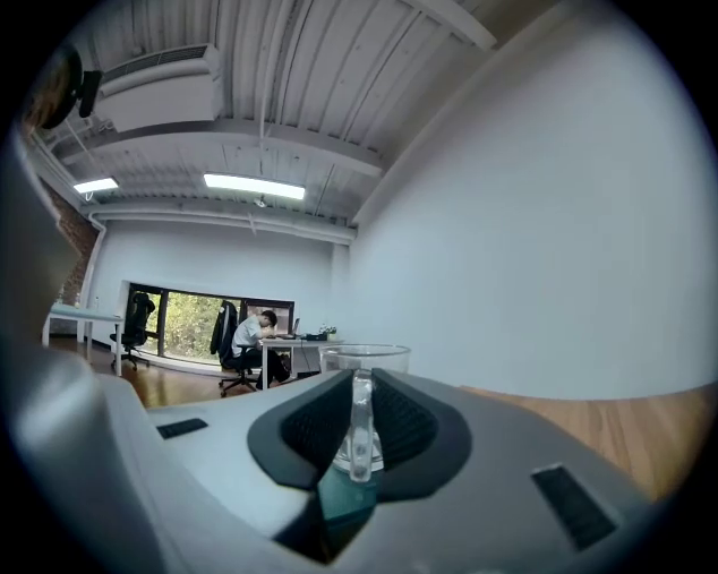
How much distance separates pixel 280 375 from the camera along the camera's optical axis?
2192mm

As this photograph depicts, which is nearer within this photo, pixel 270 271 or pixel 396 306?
pixel 396 306

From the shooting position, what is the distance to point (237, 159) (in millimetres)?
1660

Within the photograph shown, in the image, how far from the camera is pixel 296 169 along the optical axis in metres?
1.99

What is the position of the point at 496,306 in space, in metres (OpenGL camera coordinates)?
(0.725, -0.103, -0.753)

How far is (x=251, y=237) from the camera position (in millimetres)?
2769

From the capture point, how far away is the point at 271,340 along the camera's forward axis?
177.6 cm

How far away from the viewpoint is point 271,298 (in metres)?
2.83

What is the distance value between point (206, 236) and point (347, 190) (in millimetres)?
2661

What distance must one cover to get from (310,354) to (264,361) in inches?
50.38

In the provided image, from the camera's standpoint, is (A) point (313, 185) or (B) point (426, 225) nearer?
(B) point (426, 225)

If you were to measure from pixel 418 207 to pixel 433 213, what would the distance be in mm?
210

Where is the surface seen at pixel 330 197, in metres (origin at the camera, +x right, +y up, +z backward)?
(-0.474, 1.467, -2.583)

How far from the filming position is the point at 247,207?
7.605ft

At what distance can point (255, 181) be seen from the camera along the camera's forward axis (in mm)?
1467

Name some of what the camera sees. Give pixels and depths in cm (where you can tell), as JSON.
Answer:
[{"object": "green box", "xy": [339, 510]}, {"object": "desk", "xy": [285, 343], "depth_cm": 178.5}, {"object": "handle", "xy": [360, 427]}]

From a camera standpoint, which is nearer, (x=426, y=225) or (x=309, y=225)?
(x=426, y=225)

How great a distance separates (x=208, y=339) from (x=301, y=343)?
1.98 m
